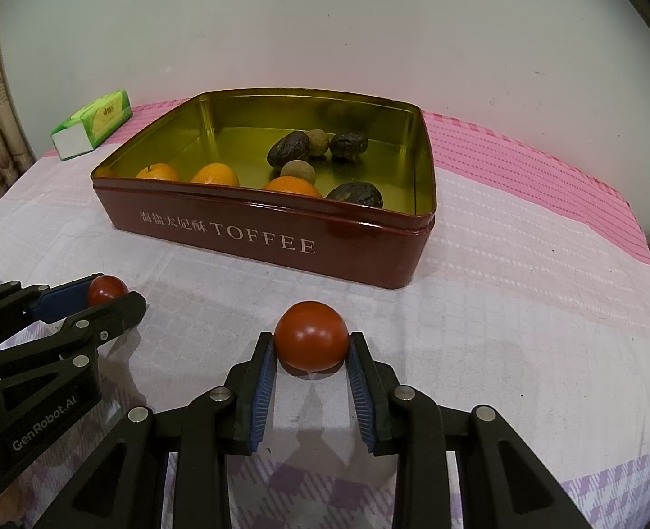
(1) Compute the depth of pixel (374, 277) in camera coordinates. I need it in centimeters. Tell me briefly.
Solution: The camera sees pixel (374, 277) at a depth of 14.4cm.
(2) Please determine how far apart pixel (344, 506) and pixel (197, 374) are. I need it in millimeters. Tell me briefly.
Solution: Straight-line distance, pixel (344, 506) to pixel (197, 374): 89mm.
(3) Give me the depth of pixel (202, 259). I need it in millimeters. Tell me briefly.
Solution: Pixel (202, 259) is at a depth of 158mm.
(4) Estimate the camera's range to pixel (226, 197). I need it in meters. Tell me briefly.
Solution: Pixel (226, 197) appears at a camera distance of 0.126m.
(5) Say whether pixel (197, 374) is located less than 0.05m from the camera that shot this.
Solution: No
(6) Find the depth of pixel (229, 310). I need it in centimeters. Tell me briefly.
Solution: Relative to the camera, pixel (229, 310) sits at a depth of 13.7cm.
